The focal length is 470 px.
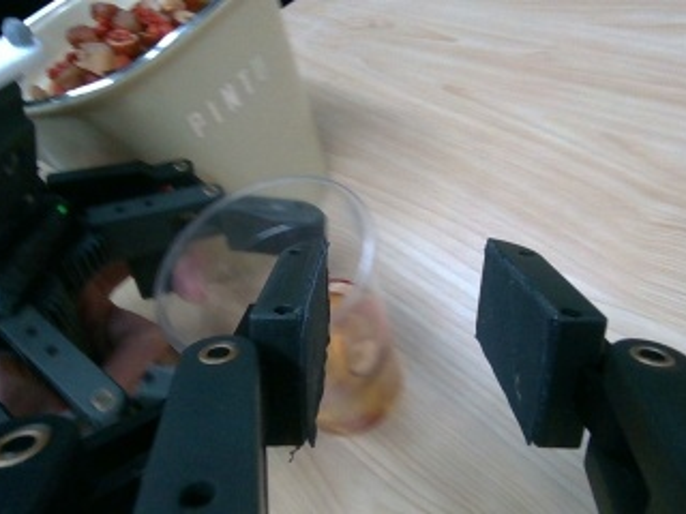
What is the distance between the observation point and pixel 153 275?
0.19 metres

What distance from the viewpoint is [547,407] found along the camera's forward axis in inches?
2.96

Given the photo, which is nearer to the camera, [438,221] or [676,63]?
[438,221]

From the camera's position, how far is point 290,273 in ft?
0.28

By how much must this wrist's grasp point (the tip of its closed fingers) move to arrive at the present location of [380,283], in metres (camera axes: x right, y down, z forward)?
(0.007, 0.007, 0.130)

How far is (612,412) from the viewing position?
0.07m

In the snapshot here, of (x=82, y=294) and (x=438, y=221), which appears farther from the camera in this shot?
(x=438, y=221)

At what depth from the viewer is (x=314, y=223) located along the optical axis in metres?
0.17

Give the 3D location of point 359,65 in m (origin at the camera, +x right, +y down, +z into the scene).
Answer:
(0.014, -0.160, 0.388)

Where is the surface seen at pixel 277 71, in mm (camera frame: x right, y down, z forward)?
(-33, -93, 236)

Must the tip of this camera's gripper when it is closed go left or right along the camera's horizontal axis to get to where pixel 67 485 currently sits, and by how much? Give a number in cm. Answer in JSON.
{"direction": "left", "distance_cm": 4.4}

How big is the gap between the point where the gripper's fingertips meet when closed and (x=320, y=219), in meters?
0.07

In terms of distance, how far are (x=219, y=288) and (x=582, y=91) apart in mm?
254

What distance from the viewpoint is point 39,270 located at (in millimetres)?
148

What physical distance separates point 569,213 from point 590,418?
0.607 feet

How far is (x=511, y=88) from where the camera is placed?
309 millimetres

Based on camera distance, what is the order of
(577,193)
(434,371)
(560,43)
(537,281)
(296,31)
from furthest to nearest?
(296,31) → (560,43) → (577,193) → (434,371) → (537,281)

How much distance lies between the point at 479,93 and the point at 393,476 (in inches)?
9.92

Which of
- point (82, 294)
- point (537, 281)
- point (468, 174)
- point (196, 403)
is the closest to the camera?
point (196, 403)

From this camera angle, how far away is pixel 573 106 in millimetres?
281

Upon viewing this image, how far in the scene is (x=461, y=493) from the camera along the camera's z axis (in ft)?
0.56

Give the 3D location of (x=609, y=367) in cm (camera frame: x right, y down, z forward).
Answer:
(3.9, 1.6, 6.7)

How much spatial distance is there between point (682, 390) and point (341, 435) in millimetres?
156

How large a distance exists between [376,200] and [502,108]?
0.350 feet

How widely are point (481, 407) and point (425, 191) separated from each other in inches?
5.20

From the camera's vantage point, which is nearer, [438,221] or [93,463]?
[93,463]

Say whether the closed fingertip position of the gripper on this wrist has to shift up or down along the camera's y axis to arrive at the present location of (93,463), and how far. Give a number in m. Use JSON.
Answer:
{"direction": "down", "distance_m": 0.021}
